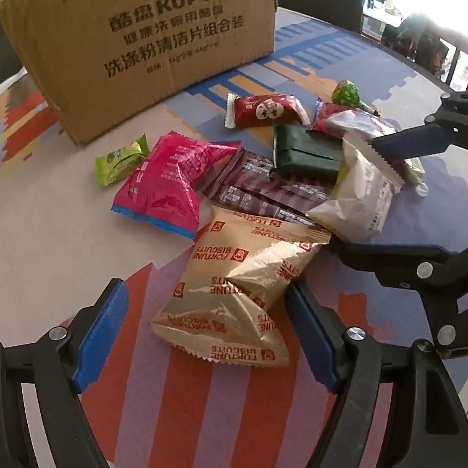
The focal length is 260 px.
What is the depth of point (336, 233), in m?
0.11
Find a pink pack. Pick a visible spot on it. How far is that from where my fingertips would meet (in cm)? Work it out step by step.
Where the fingertips would meet: pixel (206, 282), depth ≈ 13.1 cm
Pink pack: pixel (159, 195), depth ≈ 14.0 cm
Ahead = object depth - fingertip depth = 14.0 - 13.1 = 0.9 cm
Right of the fingertips ≈ -2.6 cm
Down from the fingertips ≈ -4.5 cm
Total distance = √(ahead² + right² + down²) = √(0.9² + (-2.6)² + (-4.5)²) = 5.3 cm
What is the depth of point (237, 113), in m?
0.17
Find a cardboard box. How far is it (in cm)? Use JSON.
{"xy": [129, 24], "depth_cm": 14.2}
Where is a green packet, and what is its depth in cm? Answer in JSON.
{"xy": [117, 165], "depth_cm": 17.1}
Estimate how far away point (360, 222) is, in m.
0.10
